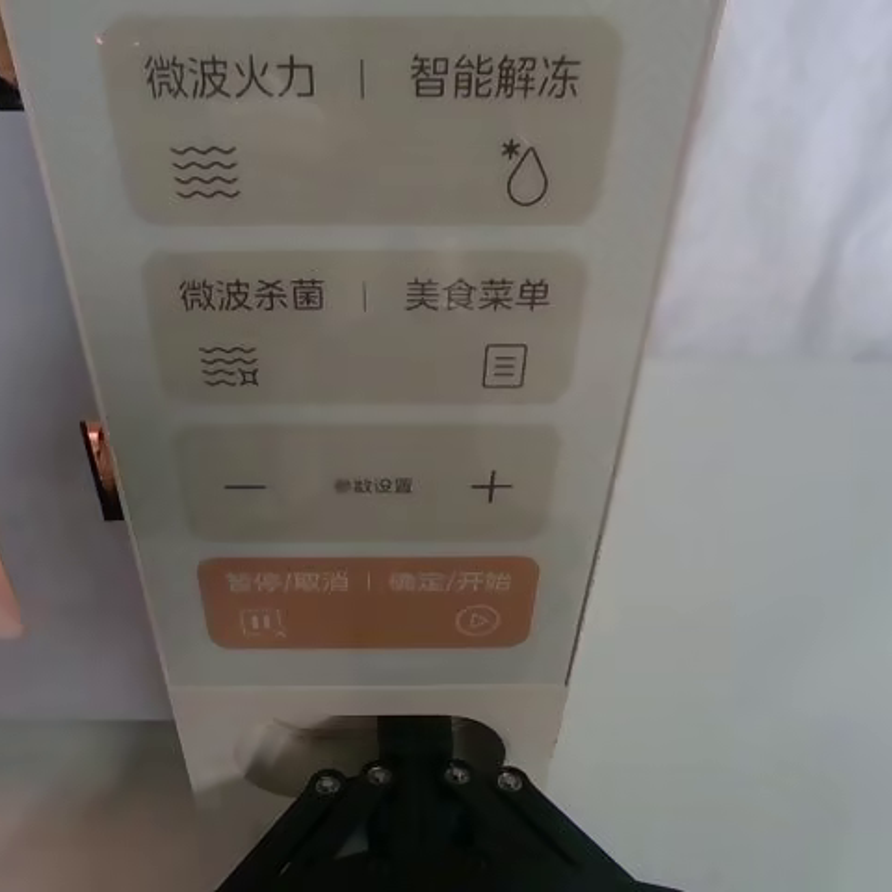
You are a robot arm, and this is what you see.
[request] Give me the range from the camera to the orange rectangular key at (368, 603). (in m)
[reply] 0.13
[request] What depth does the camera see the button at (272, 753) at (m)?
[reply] 0.16
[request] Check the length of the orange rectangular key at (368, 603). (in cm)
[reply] 6
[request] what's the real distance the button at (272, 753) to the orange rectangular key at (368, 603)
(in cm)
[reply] 5
